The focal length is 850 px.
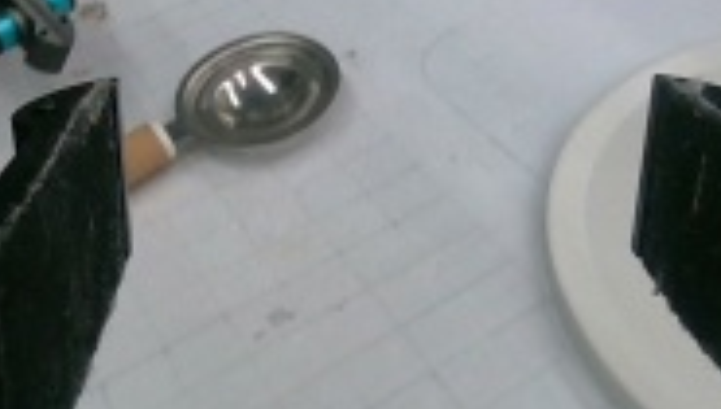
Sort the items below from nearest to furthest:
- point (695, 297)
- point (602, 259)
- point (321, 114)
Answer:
point (695, 297), point (602, 259), point (321, 114)

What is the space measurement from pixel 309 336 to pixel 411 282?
4.0 cm

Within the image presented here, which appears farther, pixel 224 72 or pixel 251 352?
pixel 224 72

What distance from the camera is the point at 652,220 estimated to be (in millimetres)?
110

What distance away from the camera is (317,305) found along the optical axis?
0.30 metres

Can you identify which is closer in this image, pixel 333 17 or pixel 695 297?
pixel 695 297

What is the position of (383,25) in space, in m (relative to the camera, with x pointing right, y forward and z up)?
(0.011, 0.405, 0.087)

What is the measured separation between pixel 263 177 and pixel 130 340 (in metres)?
0.09

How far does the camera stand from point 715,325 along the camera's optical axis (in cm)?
9.5

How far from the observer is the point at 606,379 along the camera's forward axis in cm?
26.4

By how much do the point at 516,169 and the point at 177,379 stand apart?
147mm

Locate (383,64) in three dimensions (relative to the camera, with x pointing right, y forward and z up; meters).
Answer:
(0.010, 0.384, 0.064)

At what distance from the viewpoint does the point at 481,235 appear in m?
0.31

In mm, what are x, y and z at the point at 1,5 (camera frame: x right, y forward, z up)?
(-146, 328, 80)

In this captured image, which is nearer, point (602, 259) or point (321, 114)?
point (602, 259)

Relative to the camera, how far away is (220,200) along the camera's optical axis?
1.115 feet

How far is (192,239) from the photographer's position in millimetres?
327

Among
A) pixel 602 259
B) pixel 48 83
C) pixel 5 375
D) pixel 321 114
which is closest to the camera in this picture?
pixel 5 375

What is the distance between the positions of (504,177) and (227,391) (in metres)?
0.13

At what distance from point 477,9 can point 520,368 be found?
193 millimetres

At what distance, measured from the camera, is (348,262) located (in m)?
0.31

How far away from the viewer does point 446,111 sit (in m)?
0.36

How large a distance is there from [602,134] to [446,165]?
0.195 feet
